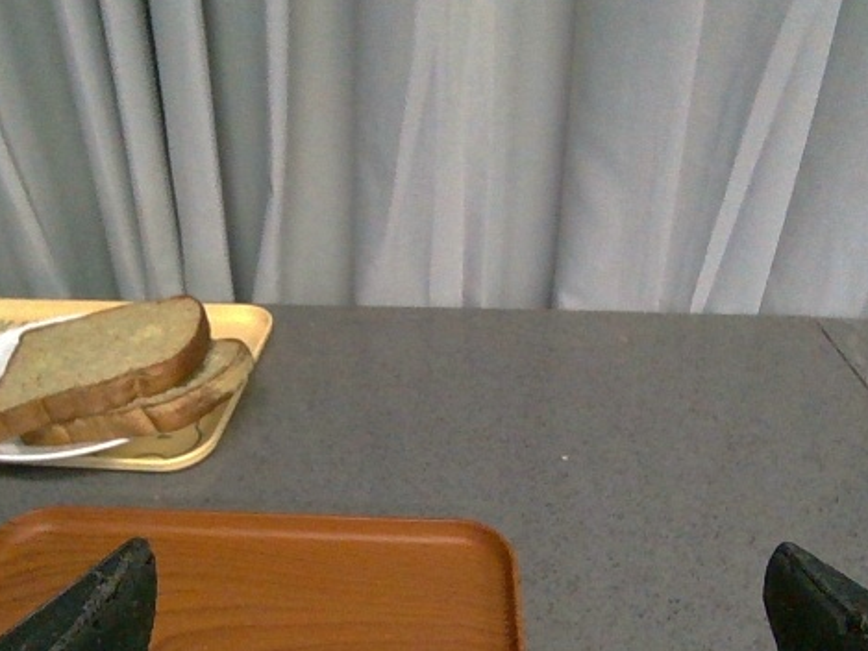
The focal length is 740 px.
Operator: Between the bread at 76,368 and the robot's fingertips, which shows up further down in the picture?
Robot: The robot's fingertips are further down in the picture.
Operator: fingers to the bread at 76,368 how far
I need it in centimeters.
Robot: 43.9 centimeters away.
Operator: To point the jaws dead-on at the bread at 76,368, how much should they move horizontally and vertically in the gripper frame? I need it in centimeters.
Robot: Shift 22.0 centimeters to the left and 15.4 centimeters down.
